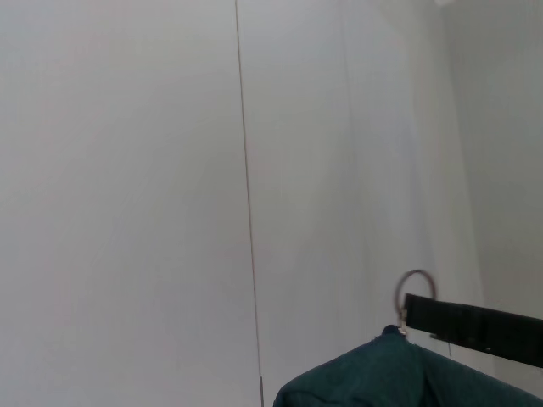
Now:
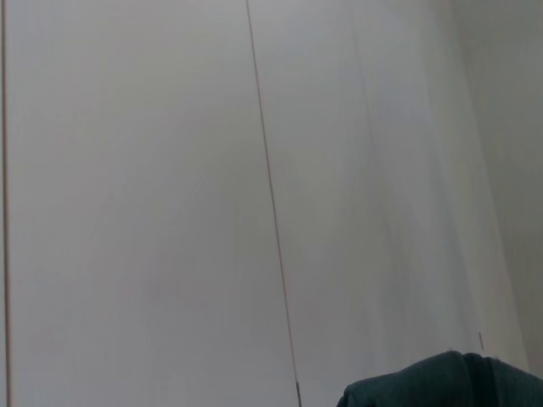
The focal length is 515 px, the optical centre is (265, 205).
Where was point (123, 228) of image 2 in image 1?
[92, 212]
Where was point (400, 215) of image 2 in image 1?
[376, 218]
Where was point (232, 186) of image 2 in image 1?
[208, 178]
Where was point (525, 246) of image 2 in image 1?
[499, 256]
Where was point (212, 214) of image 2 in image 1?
[186, 204]
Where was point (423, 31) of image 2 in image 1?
[412, 38]
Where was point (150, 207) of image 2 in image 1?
[122, 192]
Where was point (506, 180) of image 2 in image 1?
[484, 190]
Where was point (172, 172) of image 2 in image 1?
[147, 159]
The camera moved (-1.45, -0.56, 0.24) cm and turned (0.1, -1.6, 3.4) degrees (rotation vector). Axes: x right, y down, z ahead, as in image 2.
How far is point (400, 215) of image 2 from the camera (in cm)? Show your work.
Same point in image 1: (376, 218)
Lens distortion: small
With the camera's turn undone = (376, 218) rotated by (-0.1, 1.6, -3.4) degrees = (392, 212)
Parallax in x = 392 - 400 = -8 px, too small to triangulate
Depth: about 106.0 cm
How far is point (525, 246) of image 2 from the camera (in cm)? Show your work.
Same point in image 1: (499, 256)
Lens distortion: small
With the camera's turn undone = (499, 256) rotated by (-0.1, 1.6, -3.4) degrees = (519, 243)
Parallax in x = 519 - 525 = -6 px, too small to triangulate
Depth: about 156.4 cm
